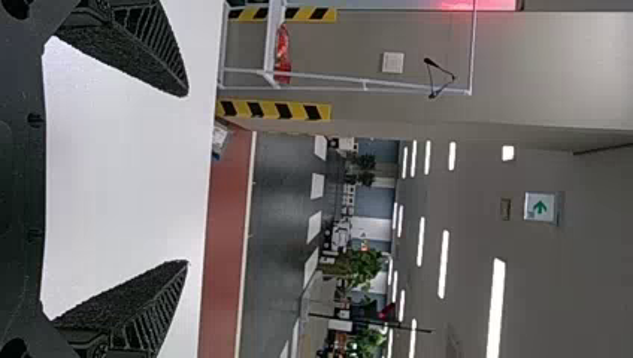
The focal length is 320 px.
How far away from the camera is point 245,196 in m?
2.98

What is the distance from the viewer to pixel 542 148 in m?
2.47

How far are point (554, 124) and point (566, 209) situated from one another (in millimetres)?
1183

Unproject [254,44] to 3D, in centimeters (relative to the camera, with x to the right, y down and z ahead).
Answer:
(-40.7, -87.6, 210.9)

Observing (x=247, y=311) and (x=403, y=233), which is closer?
(x=247, y=311)

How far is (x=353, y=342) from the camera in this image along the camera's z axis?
11.62m

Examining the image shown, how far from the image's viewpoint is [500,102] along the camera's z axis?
1.90m

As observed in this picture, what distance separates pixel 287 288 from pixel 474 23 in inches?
172.89

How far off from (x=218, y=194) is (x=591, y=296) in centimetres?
278.1

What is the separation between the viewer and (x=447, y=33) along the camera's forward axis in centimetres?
195.0

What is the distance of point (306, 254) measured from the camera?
6668 mm

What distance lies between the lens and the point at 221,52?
2.08m

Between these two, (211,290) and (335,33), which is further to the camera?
(211,290)

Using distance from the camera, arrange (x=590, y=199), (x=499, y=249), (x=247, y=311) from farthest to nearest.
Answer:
(x=499, y=249)
(x=247, y=311)
(x=590, y=199)

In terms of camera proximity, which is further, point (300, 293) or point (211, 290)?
point (300, 293)

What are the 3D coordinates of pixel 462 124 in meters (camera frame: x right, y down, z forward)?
(0.907, -0.332, 2.011)

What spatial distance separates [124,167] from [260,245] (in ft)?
10.97

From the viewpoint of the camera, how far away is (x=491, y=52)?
1913 mm

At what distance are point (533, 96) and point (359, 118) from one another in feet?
3.34

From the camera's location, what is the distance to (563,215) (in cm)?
265.0

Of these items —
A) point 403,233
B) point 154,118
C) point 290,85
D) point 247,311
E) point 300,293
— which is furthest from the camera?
point 403,233

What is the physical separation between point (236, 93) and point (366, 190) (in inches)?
348.18

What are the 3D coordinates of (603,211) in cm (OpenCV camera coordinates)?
(199.7, 23.3, 222.6)
